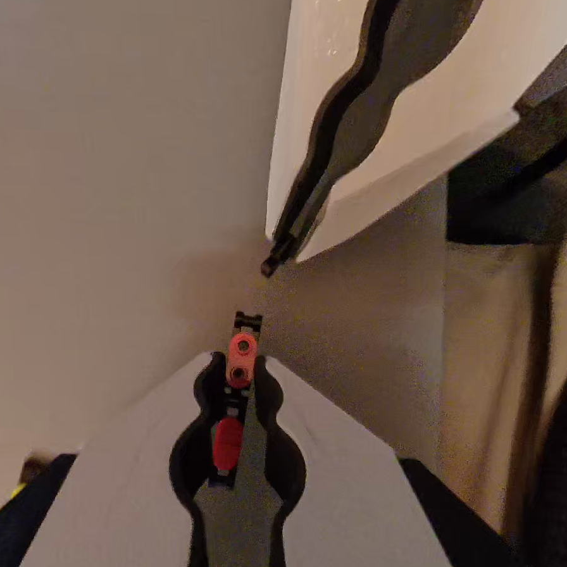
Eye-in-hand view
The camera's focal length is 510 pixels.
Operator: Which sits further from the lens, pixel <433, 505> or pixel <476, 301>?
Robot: pixel <476, 301>
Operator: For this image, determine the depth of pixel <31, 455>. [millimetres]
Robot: 149
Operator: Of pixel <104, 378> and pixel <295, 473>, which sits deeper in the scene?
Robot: pixel <104, 378>
